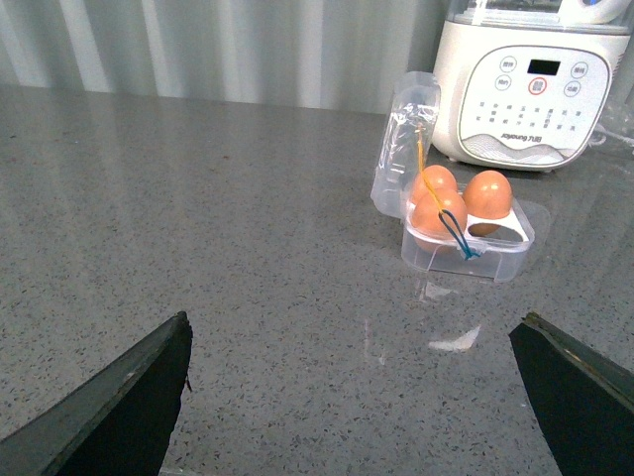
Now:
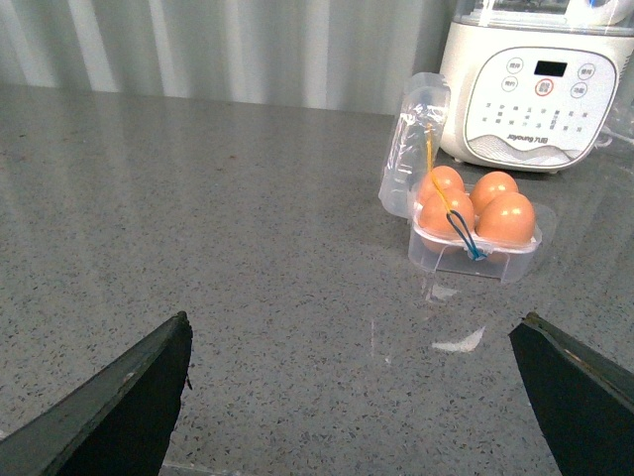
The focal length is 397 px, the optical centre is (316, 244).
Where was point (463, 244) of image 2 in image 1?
[455, 244]
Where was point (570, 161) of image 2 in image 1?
[564, 159]
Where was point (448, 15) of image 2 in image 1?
[442, 14]
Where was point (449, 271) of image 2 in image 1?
[442, 270]
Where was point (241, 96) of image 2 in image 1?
[235, 96]
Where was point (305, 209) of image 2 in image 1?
[298, 210]
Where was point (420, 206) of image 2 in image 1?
[413, 206]
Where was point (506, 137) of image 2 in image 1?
[500, 136]
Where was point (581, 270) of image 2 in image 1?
[575, 269]
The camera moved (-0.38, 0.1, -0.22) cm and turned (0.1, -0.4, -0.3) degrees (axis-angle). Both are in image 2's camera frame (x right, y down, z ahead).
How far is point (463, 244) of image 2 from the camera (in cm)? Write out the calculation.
In image 1: (455, 244)
Lens distortion: small
Corrected for the turn = (455, 244) rotated by (-0.1, 0.4, 0.3) degrees = (458, 245)
Shift in x = 458 − 463 = -5 px, too small to triangulate
Depth ≈ 30.3 cm
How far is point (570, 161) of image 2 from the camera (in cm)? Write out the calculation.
In image 1: (564, 159)
Lens distortion: small
Corrected for the turn = (564, 159) rotated by (-0.1, 0.4, 0.3) degrees = (568, 161)
Shift in x = 568 − 570 = -2 px, too small to triangulate
Depth ≈ 47.2 cm
